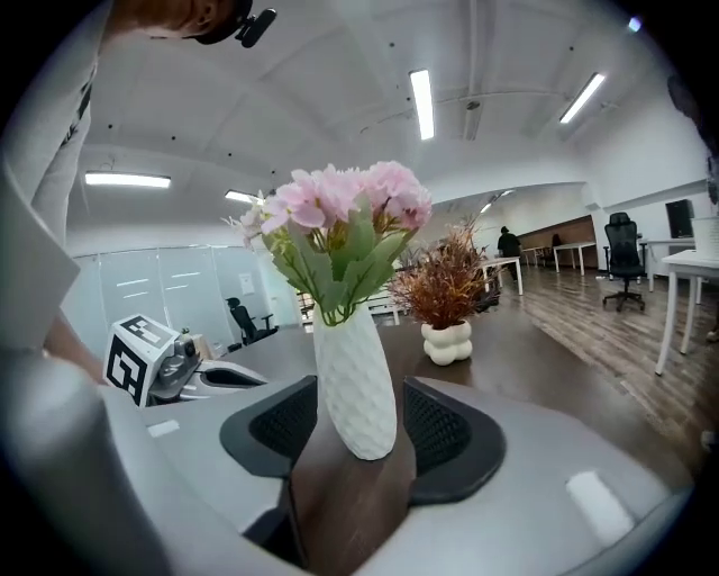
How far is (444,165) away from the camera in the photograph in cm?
274.9

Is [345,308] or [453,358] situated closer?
[345,308]

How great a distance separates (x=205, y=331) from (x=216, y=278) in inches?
42.05

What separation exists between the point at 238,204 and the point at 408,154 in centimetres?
404.7

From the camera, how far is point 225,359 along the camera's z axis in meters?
0.654

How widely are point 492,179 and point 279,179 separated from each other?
4.446 m

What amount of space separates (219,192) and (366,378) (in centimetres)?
452.1

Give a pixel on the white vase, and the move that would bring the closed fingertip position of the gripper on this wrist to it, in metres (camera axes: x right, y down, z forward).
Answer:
[353, 383], offset (0.000, 0.028, 0.034)

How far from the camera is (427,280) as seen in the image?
292 millimetres

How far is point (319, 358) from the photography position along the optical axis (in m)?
0.153

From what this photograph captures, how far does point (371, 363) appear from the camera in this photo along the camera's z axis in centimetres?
14.6

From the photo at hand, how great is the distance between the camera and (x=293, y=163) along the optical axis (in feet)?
9.307

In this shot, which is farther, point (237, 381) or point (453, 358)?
point (453, 358)

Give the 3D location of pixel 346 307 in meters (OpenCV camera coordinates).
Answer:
(-0.012, 0.013, 0.140)

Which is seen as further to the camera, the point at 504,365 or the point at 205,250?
the point at 205,250

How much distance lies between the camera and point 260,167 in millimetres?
2597

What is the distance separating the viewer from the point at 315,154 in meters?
2.763

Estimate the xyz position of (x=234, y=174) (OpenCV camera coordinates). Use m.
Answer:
(-2.498, -2.309, 2.480)
